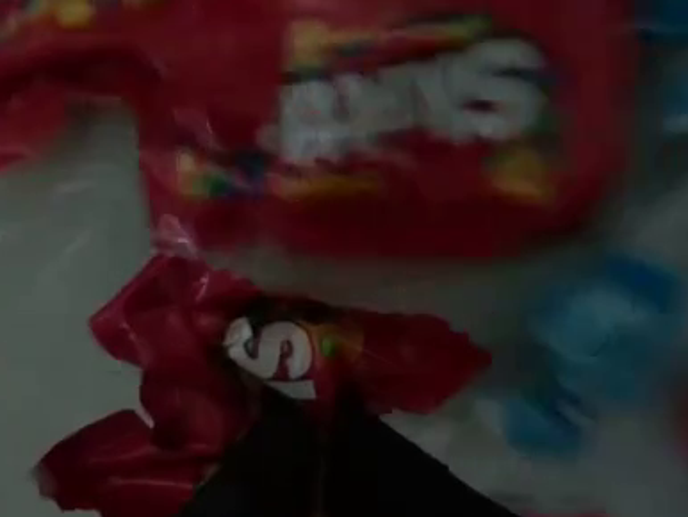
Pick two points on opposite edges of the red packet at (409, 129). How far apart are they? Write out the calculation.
Physical size ≈ 8.0 cm
Edge pixels: (141, 129), (626, 129)
Size in pixels = 626 - 141 = 485 px
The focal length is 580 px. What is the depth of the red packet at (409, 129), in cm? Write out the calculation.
Distance = focal length · physical size / size in pixels = 580 · 8.0 / 485 = 9.6 cm
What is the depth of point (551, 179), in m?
0.092
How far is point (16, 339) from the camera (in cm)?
13.6
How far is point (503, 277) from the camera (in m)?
0.102
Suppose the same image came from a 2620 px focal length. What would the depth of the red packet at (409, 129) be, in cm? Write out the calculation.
Distance = focal length · physical size / size in pixels = 2620 · 8.0 / 485 = 43.2 cm
